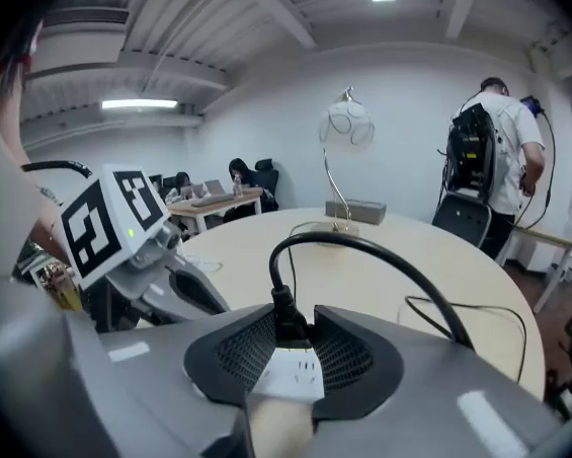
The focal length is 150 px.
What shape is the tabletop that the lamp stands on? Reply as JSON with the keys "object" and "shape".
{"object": "tabletop", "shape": "round"}

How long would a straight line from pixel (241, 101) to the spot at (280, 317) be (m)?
2.93m.

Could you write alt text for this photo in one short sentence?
A wide-angle view from a gripper shows a lamp on a table in a white room, with people in the background.

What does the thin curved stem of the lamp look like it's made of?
Shiny metal

